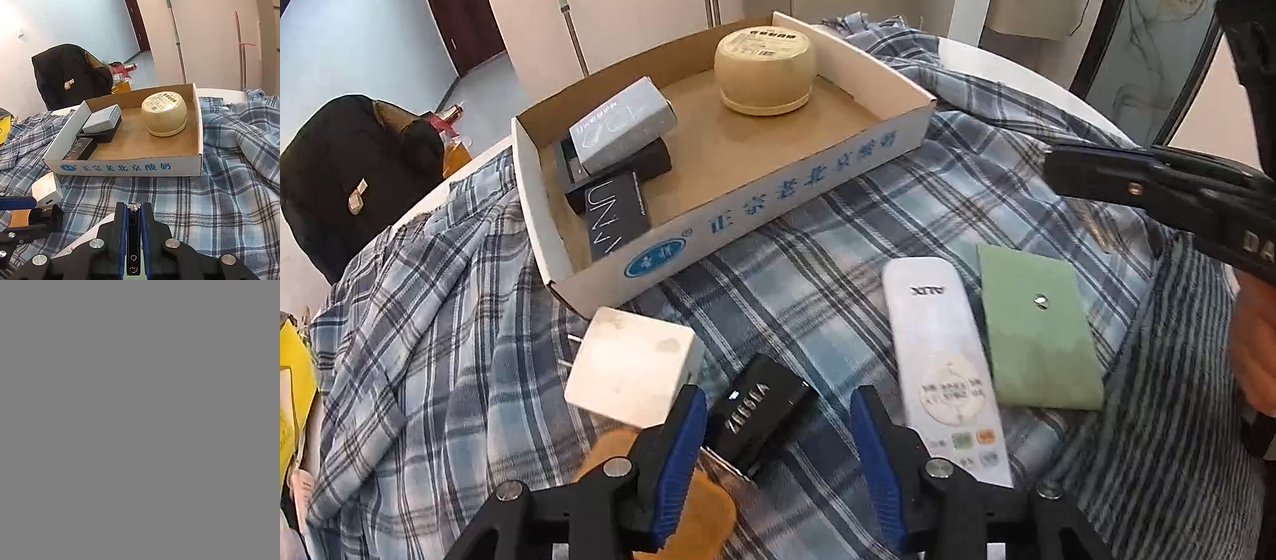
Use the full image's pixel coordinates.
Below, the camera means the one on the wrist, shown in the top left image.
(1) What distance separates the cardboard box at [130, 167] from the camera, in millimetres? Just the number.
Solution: 234
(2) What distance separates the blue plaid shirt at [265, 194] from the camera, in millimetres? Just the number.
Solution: 158
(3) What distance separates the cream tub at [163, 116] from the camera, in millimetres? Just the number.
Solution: 262
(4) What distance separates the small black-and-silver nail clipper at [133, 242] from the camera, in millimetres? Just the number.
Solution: 101
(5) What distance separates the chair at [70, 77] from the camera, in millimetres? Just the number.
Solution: 1338
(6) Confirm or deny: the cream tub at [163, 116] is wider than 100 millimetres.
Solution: no
